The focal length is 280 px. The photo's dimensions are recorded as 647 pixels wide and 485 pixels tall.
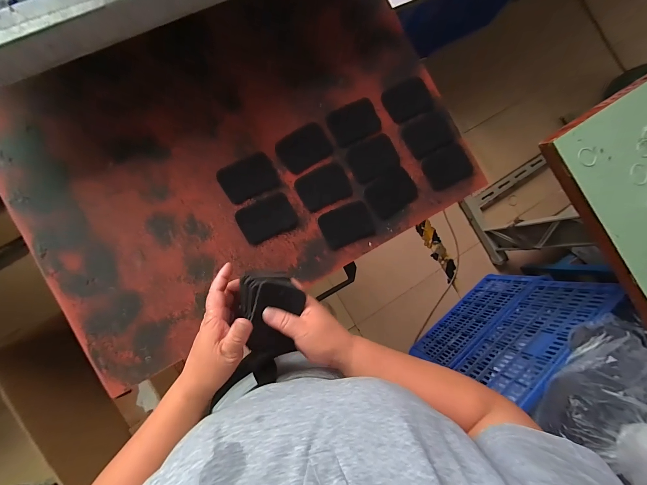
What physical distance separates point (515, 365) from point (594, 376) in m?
0.227

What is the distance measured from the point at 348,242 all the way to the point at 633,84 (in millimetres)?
860

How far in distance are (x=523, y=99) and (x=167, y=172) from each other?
1610 mm

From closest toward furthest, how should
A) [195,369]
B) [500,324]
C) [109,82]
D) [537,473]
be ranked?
[537,473], [195,369], [109,82], [500,324]

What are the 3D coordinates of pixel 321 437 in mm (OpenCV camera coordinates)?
(-1, 154, 225)

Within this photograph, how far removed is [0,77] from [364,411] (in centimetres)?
56.0

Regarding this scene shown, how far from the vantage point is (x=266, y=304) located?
0.344m

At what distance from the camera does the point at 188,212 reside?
451 mm

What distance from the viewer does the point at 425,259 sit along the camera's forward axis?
1.341 meters

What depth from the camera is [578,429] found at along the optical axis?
57.9 cm

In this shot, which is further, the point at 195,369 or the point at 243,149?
the point at 243,149

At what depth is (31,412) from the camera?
775 mm

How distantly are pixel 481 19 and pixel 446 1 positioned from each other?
23.3 centimetres

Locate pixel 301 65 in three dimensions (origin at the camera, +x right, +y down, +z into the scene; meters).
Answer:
(-0.039, -0.308, 0.495)

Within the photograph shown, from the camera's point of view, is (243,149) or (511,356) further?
(511,356)

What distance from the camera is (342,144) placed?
491 mm

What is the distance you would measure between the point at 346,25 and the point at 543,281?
106.7 centimetres

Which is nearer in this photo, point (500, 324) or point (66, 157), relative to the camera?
point (66, 157)

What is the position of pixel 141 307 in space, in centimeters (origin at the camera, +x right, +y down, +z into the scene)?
(-27.6, 9.9, 43.1)

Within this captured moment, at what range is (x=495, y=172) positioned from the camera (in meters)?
1.424

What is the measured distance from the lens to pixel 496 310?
43.21 inches

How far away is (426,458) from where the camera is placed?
0.206 meters

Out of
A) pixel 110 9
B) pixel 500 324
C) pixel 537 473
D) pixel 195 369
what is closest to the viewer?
pixel 537 473
